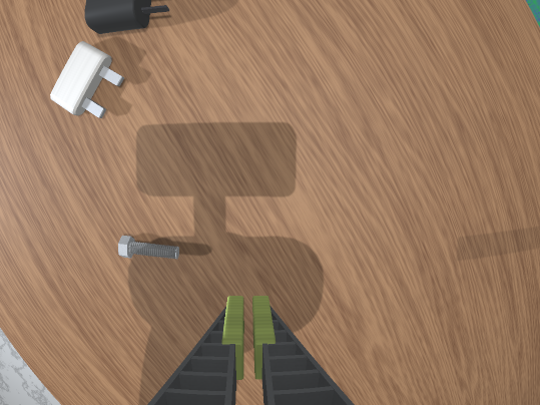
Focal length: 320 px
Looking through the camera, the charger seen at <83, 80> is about 156 mm away.
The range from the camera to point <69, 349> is 201 mm.
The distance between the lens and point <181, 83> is 172 mm.
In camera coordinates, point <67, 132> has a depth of 174 mm.
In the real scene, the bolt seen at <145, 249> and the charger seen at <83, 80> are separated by 109 mm, point to point.
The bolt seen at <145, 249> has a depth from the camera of 178 mm.
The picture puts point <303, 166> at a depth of 182 mm.
